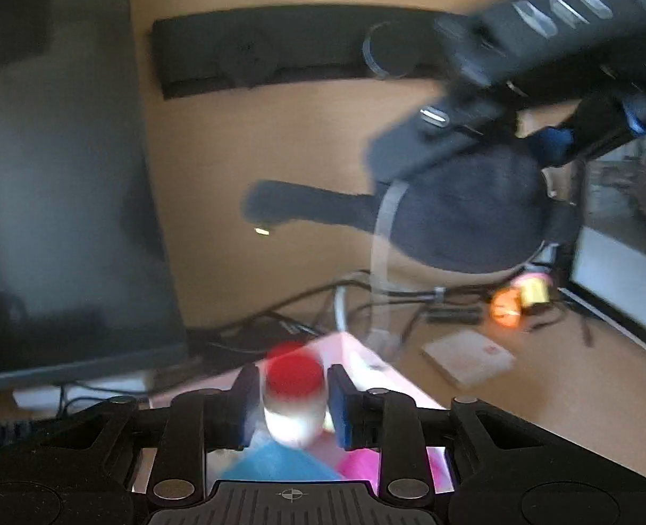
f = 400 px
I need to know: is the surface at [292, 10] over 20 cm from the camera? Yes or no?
yes
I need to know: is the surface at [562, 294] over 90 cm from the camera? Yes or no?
no
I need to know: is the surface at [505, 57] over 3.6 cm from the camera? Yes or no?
yes
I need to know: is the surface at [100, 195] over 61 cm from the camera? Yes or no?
no
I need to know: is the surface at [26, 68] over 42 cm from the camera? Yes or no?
no
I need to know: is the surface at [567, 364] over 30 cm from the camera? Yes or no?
yes
